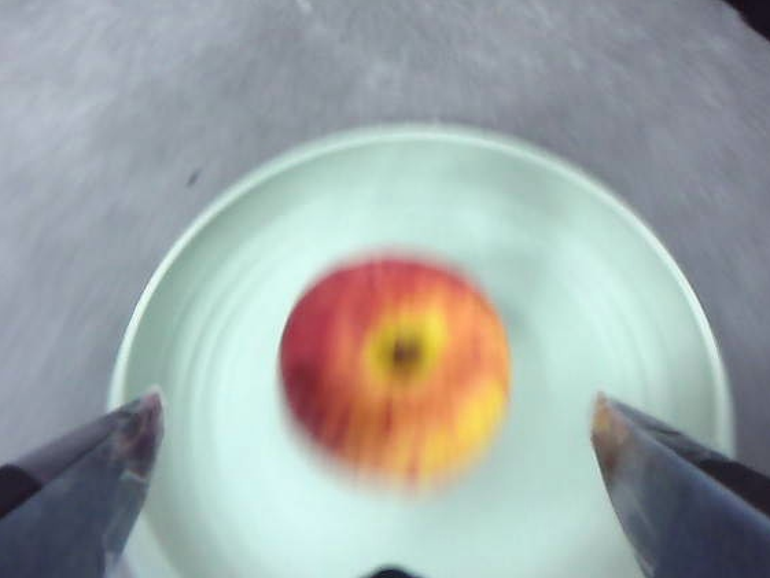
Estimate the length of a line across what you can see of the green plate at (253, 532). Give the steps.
Physical span ≈ 20.5 cm
Edges: (114, 374), (724, 374)
Span in pixels = 724 - 114 = 610 px
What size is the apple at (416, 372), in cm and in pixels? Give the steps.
Physical span ≈ 6.3 cm
Edges: (281, 339), (506, 395)
Span in pixels = √((506 - 281)² + (395 - 339)²) = 232 px
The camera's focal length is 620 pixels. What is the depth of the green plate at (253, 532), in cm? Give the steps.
Depth = focal length × physical span / span in pixels = 620 × 20.5 / 610 = 20.8 cm
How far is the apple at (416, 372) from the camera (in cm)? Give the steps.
Depth = focal length × physical span / span in pixels = 620 × 6.3 / 232 = 16.8 cm
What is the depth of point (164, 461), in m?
0.221
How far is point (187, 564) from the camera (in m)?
0.202
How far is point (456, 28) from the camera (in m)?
0.267
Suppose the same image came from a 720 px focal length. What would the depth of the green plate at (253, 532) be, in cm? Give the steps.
Depth = focal length × physical span / span in pixels = 720 × 20.5 / 610 = 24.2 cm
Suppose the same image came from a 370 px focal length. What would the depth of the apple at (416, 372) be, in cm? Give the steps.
Depth = focal length × physical span / span in pixels = 370 × 6.3 / 232 = 10.0 cm
